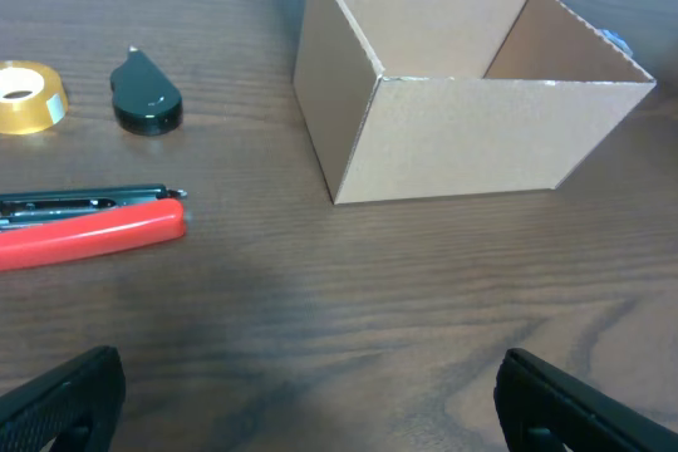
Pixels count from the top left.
> In which lateral direction, left or right, does the box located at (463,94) sit relative to the gripper?
right
> Q: in the gripper frame, how should the end effector translate to align with the tape roll? Answer in meters. Count right and up as positive.
[-0.193, +0.033]
> Robot self-check: advance 0.26 m in gripper direction; still short of the box?
no
> Measure the gap from the fingertips to the red stapler. Answer in meters.
0.175
> What vertical jog, in the gripper's frame, puts the fingertips in line with the box? Answer in meters. Use signs: + is up.
+0.041
